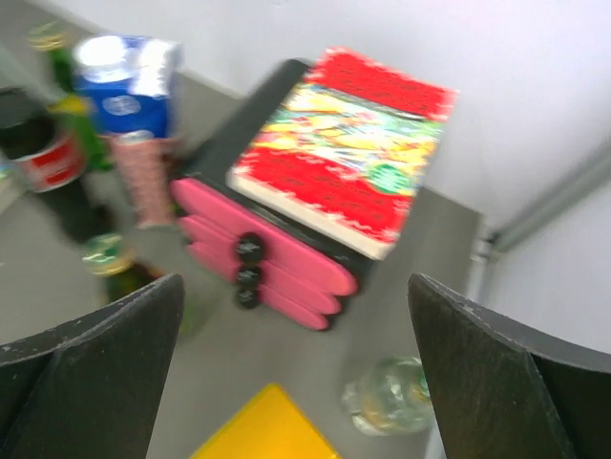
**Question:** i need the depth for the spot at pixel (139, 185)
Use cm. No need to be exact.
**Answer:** roughly 38 centimeters

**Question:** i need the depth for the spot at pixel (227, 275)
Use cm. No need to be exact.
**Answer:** roughly 44 centimeters

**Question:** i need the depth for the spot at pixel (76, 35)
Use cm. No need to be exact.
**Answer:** roughly 62 centimeters

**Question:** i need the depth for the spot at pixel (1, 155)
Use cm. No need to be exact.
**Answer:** roughly 30 centimeters

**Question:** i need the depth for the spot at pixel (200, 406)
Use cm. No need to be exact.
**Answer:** roughly 39 centimeters

